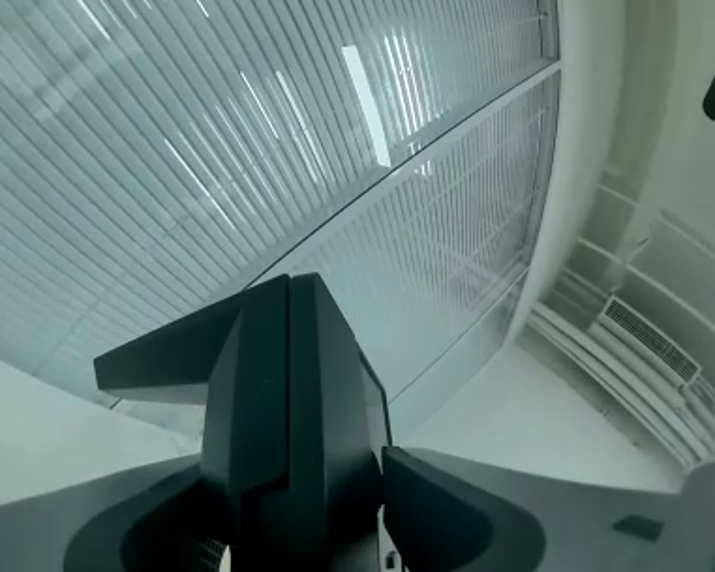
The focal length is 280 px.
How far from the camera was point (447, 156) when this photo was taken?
0.71m

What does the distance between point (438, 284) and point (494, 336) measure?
128.2 cm

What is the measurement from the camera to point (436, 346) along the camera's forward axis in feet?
4.37

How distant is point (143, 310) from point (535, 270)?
201.2 cm

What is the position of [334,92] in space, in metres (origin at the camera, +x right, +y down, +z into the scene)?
(-0.027, -0.336, 0.449)

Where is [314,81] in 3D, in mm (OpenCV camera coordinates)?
(-58, -338, 415)

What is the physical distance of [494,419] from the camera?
2.17m

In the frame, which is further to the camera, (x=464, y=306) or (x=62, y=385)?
(x=464, y=306)

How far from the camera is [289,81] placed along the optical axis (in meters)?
0.39

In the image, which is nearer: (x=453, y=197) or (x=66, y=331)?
(x=66, y=331)

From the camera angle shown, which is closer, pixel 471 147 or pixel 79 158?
pixel 79 158

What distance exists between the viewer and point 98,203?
0.949 feet

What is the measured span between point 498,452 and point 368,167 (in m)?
2.42

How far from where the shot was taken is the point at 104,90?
0.757ft

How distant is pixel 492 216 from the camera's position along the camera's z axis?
103.4 cm

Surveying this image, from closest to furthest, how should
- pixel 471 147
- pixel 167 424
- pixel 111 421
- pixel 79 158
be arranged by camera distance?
pixel 79 158, pixel 111 421, pixel 167 424, pixel 471 147

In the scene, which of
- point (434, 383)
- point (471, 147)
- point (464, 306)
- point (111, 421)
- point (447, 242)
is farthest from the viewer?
point (434, 383)

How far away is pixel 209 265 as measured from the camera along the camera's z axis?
459mm

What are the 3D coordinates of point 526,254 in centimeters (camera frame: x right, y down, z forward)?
(93.3, -18.6, 151.0)

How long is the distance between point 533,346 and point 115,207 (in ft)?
10.11

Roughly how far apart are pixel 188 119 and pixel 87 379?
1.681 feet

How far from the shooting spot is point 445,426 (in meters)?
2.14

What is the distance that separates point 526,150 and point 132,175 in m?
1.21
